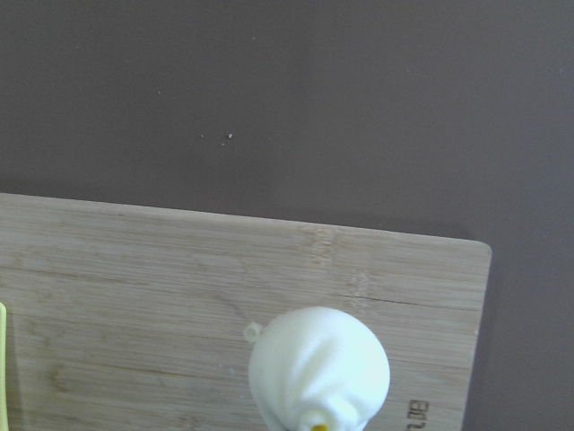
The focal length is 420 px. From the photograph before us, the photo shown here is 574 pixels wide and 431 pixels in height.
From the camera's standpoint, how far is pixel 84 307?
22.1 cm

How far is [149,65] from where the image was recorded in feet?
0.740

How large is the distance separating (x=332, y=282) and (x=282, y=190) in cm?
5.6

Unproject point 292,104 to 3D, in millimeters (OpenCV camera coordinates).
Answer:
(3, -61, 224)

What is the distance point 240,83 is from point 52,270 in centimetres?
14.1

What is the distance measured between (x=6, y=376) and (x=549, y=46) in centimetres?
33.7

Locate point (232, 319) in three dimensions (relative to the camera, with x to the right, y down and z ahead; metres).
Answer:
(-0.029, 0.053, 0.218)

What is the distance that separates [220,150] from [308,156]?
49 mm

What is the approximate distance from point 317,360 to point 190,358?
10.4cm

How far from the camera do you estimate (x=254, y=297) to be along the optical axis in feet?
0.710

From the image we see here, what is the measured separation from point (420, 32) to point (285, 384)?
18.4cm

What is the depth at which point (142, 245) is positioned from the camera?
0.712 ft

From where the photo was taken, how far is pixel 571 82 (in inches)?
8.48

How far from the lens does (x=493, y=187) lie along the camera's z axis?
0.730ft

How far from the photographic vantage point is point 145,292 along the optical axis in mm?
219

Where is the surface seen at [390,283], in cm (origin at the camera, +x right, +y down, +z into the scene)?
(5.3, 3.3, 21.3)

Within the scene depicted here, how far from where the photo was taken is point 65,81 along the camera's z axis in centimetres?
22.8

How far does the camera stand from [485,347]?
0.231 meters
